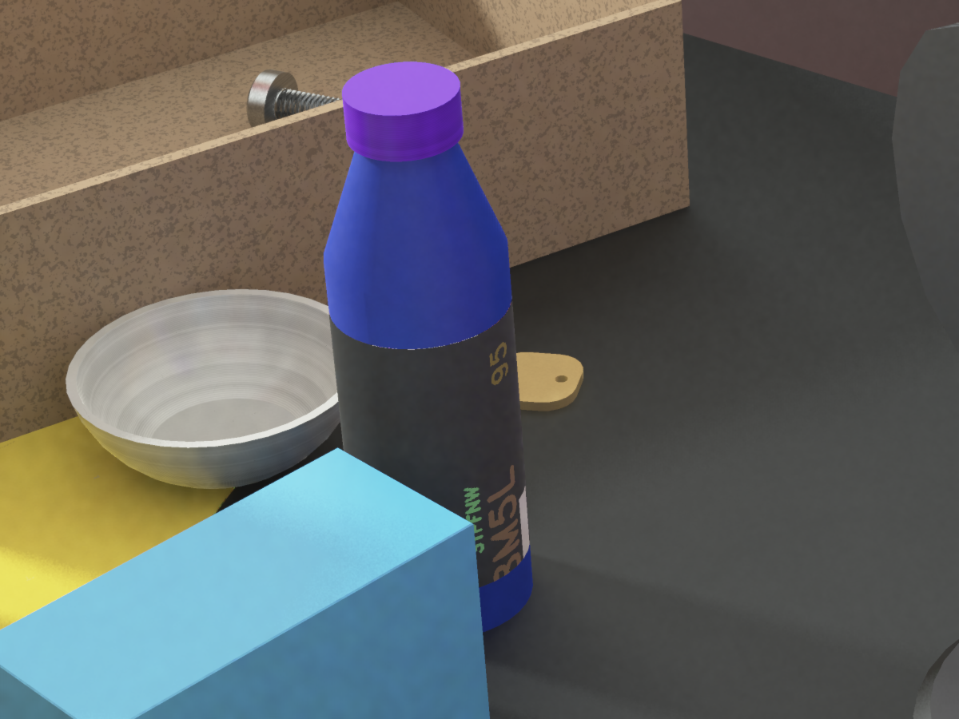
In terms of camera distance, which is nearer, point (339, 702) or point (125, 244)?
point (339, 702)

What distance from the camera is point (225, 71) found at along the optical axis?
1183 mm

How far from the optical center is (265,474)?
0.937m

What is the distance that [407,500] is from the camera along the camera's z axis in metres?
0.815

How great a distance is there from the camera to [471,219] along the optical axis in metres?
0.830

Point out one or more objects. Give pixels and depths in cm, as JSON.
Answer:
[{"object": "bottle", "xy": [429, 320], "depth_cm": 83.0}]

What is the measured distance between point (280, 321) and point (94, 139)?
18.5 centimetres

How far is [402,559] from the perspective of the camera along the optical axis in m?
0.794

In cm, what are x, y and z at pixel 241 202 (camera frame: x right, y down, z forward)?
(-7.2, -4.8, 98.9)

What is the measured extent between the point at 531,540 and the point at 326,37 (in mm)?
337

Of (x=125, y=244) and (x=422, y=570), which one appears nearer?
(x=422, y=570)

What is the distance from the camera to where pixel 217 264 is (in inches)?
39.14

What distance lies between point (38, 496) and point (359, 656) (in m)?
0.194

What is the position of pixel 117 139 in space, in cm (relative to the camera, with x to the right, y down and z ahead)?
(-12.7, -7.7, 114.2)

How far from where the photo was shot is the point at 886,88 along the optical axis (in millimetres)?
1309

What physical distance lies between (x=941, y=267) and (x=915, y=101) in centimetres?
3.8

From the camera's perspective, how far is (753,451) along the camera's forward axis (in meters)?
0.951

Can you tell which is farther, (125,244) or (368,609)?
(125,244)
